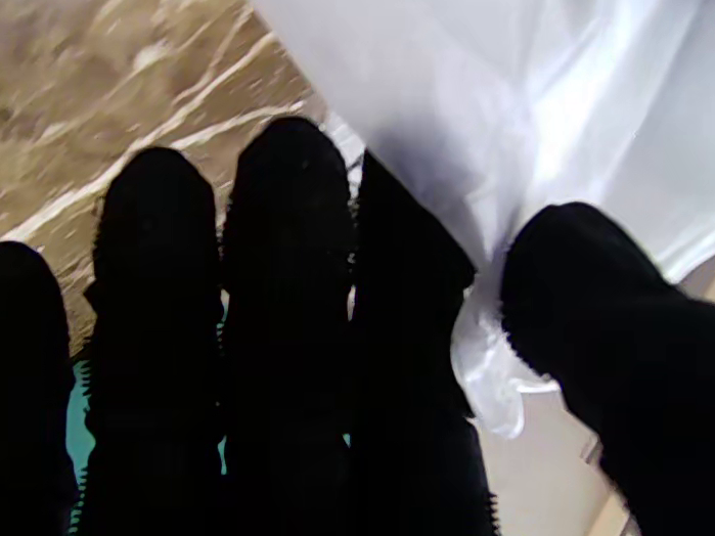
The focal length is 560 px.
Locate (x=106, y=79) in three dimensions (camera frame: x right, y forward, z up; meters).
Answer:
(-0.066, 0.141, 0.050)

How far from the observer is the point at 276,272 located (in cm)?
7.7

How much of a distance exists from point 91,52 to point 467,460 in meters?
0.124

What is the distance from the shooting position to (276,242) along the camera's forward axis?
0.250ft

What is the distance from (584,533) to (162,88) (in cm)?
70.2

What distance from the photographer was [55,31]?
11.8 cm

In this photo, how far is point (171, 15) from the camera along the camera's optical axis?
14.4 cm

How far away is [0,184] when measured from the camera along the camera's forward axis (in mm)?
135

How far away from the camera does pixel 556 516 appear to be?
2.214ft

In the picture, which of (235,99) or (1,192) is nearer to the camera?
(1,192)

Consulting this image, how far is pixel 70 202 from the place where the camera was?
163mm

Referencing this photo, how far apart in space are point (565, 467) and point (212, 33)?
0.697 metres

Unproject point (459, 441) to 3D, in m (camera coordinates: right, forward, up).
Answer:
(0.015, 0.089, -0.027)

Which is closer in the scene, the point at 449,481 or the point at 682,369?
the point at 682,369

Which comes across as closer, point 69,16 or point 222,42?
point 69,16

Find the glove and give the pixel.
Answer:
[589,286]

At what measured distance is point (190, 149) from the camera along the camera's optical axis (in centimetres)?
19.9
